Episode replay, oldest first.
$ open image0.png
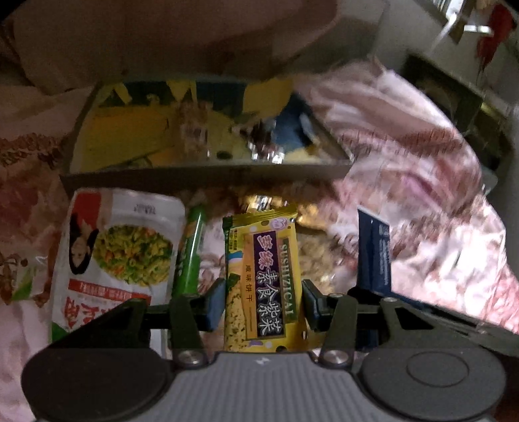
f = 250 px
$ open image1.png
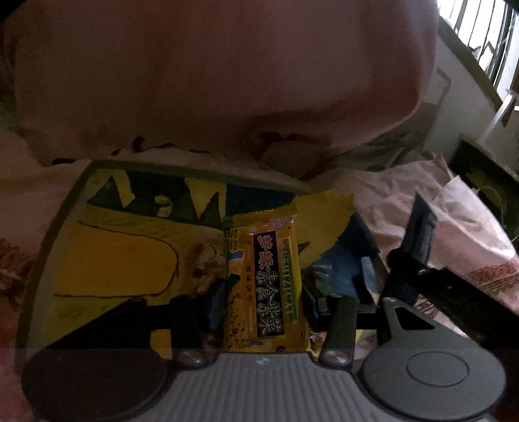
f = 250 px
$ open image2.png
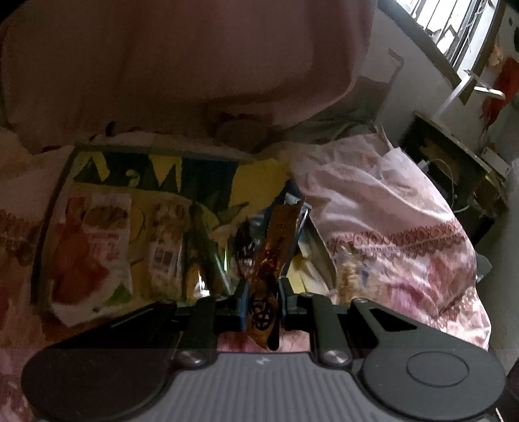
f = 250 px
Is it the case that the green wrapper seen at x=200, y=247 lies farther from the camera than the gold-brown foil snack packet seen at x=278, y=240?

Yes.

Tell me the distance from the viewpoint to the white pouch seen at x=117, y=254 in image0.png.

0.145 m.

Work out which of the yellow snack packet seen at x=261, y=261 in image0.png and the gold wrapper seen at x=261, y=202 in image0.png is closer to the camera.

The yellow snack packet.

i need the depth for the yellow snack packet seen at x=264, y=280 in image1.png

0.130 m.

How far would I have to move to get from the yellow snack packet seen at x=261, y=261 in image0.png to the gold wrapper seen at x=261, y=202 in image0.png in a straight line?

0.116 m.

